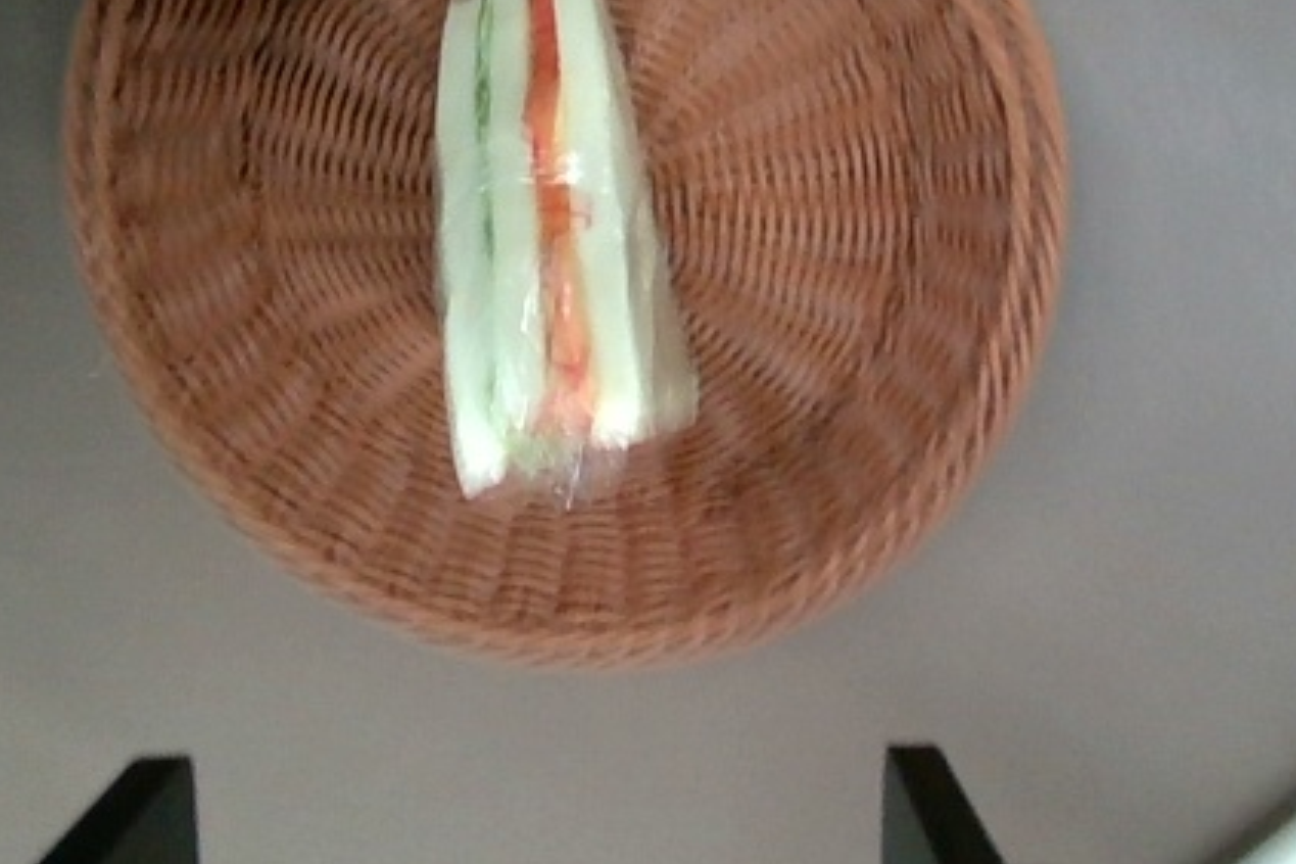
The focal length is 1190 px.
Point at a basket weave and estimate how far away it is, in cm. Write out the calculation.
Position in the image: (819, 10)
Endpoints: (72, 170), (1064, 170)
Size in the image = 1064 − 72 = 992 px
Physical size ≈ 28.9 cm
Distance from the camera = focal length × physical size ÷ size in the image = 1190 × 28.9 ÷ 992 = 34.7 cm
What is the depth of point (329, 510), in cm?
39.8
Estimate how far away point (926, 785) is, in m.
0.138
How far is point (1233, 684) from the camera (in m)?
0.445
